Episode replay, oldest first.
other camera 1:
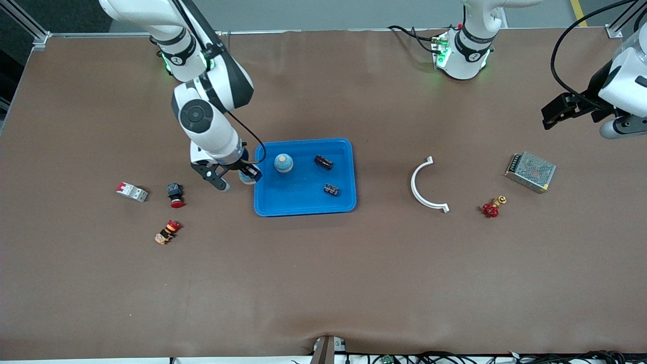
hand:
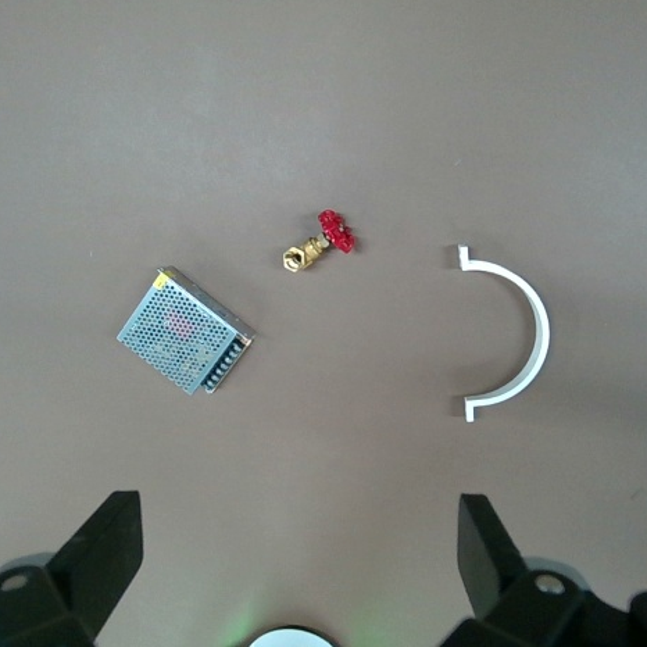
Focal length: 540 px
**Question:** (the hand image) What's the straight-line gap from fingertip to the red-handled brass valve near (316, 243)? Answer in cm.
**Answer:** 44.1 cm

